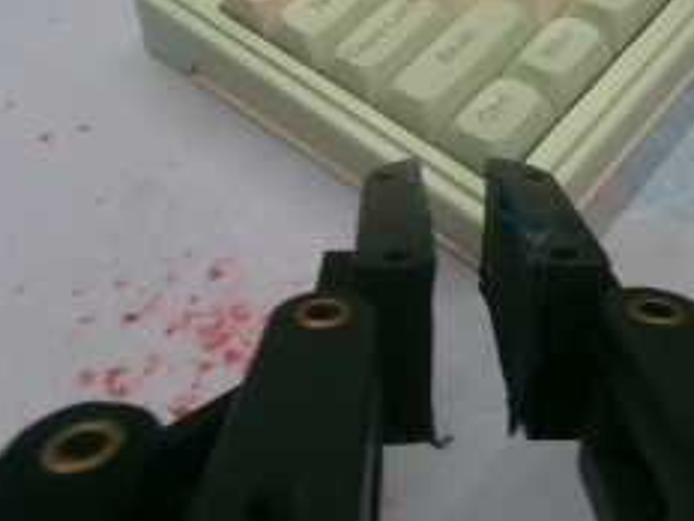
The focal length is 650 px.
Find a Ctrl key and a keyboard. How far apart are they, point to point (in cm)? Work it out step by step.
Ctrl key: pixel (504, 121), depth: about 14.2 cm
Keyboard: pixel (447, 31), depth: about 15.6 cm
Offset in the image plane: about 2.7 cm
Depth offset = 15.6 - 14.2 = 1.4 cm
Distance = sqrt(offset in the image plane^2 + depth offset^2) = sqrt(2.7^2 + 1.4^2) = 3.0 cm
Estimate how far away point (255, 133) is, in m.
0.19
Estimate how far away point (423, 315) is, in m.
0.09
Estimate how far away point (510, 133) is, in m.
0.14
